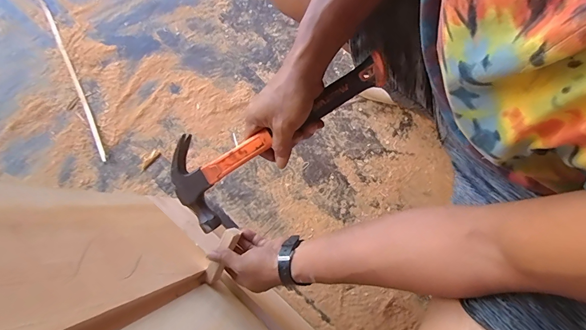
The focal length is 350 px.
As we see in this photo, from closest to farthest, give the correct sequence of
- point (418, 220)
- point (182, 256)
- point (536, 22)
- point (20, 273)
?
point (536, 22) → point (20, 273) → point (418, 220) → point (182, 256)

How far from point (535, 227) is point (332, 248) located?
231 millimetres

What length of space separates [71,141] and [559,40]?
91.8 cm

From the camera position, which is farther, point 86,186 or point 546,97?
point 86,186

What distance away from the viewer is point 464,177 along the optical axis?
1.538 feet

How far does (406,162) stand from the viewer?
30.15 inches

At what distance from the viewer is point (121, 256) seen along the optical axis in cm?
41.1

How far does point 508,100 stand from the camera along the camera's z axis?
249mm

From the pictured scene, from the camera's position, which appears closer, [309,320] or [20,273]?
[20,273]

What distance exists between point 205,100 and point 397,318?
633 millimetres

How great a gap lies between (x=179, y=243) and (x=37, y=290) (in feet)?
0.94

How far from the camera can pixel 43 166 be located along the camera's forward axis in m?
0.81

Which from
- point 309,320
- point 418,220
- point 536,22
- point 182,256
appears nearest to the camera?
point 536,22

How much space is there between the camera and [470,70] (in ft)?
0.83

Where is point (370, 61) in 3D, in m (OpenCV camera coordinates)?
(0.100, -0.133, 0.440)

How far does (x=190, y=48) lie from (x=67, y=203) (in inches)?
21.76

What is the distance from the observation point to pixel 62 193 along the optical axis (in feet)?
1.39

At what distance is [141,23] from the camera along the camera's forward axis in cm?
88.0

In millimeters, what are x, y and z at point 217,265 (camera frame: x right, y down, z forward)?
(-117, 156, 543)

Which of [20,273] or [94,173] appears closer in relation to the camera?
[20,273]

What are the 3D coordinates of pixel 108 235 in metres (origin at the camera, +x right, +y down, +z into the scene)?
(-0.225, 0.086, 0.432)

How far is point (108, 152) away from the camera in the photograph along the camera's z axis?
806mm

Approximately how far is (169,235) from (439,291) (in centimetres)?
40.3
